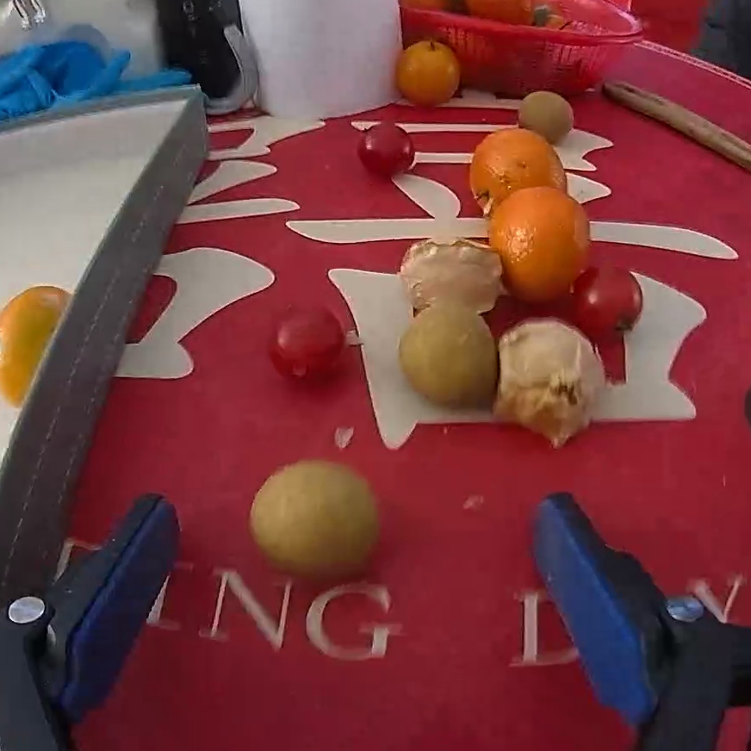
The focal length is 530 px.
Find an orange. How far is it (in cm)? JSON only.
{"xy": [541, 237], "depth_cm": 14.3}
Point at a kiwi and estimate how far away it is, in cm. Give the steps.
Location: (450, 361)
Edges: (448, 301), (448, 406)
Apparent size = 406 − 301 = 105 px
Physical size ≈ 2.7 cm
Distance from the camera = focal length × physical size ÷ apparent size = 530 × 2.7 ÷ 105 = 13.6 cm
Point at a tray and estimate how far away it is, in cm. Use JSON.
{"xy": [44, 190], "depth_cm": 22.6}
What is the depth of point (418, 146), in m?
0.231
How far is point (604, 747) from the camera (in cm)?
8.4
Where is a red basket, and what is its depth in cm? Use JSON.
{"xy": [503, 58], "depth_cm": 23.9}
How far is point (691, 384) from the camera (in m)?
0.143
